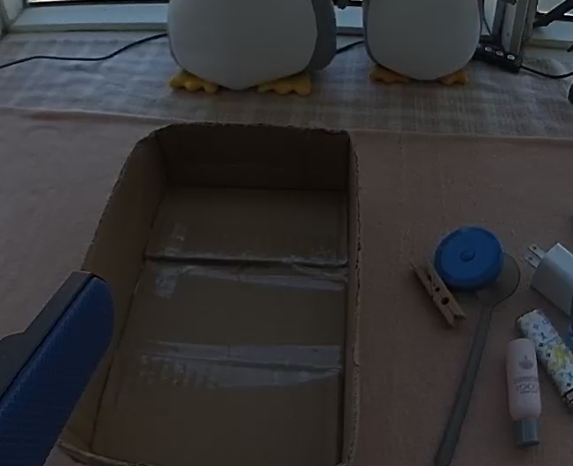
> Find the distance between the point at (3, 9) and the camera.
65 centimetres or so.
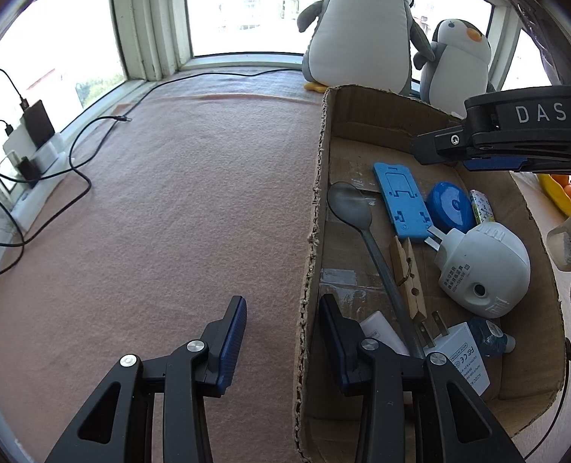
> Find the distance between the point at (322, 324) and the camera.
10 centimetres or so.
